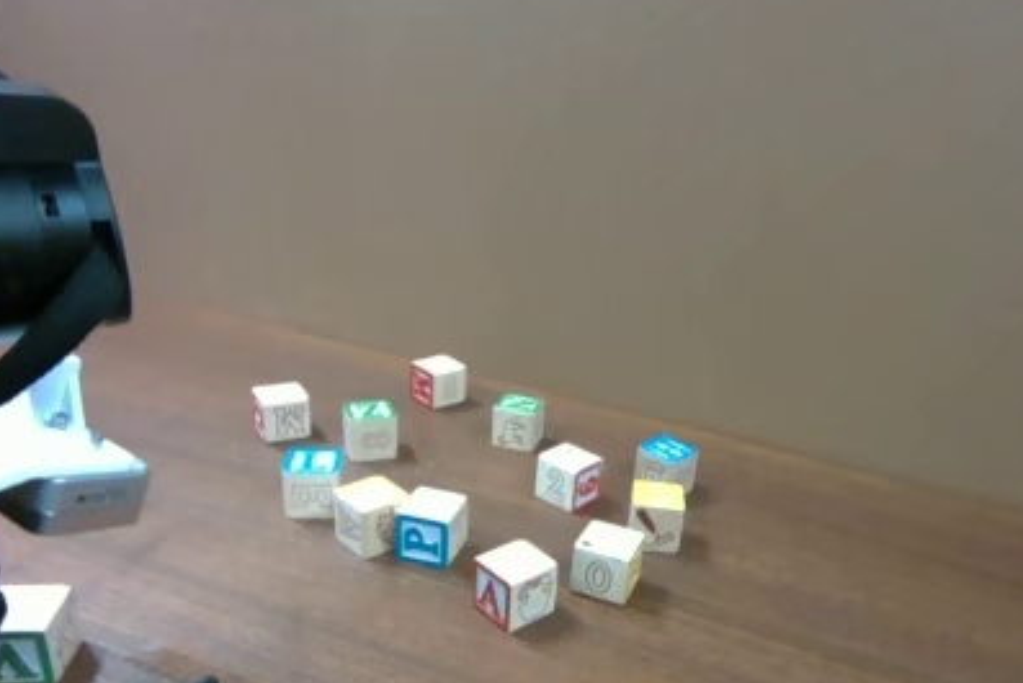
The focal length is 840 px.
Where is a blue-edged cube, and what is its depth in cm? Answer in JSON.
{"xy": [313, 467], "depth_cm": 46.7}
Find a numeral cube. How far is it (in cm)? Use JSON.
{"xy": [514, 568], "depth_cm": 40.1}
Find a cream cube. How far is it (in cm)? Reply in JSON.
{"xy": [604, 573], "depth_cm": 42.6}
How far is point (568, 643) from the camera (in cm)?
40.1
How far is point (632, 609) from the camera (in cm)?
43.0
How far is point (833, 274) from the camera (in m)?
0.582
